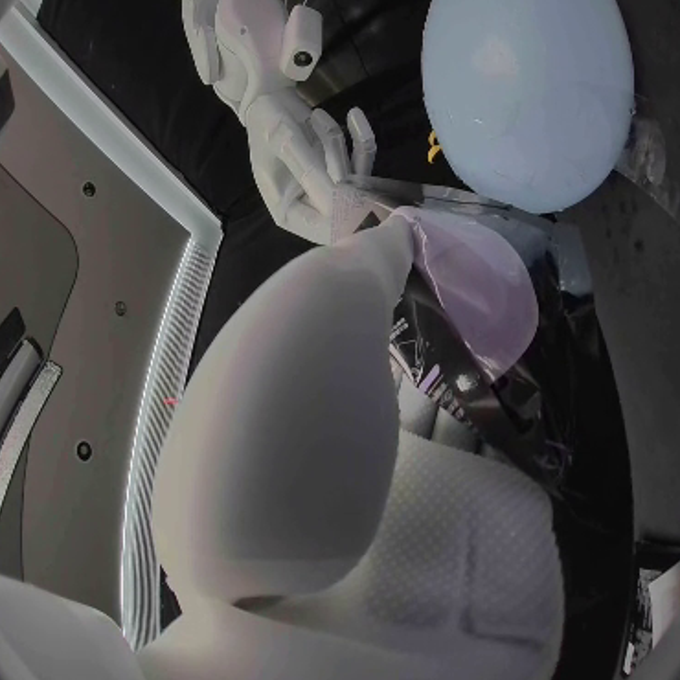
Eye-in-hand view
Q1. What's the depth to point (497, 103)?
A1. 10.1 centimetres

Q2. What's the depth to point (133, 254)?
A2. 111.7 centimetres

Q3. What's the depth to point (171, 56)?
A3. 71.3 centimetres

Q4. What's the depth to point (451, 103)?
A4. 12.6 centimetres

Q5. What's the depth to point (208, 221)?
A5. 162.0 centimetres

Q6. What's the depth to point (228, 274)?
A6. 146.0 centimetres

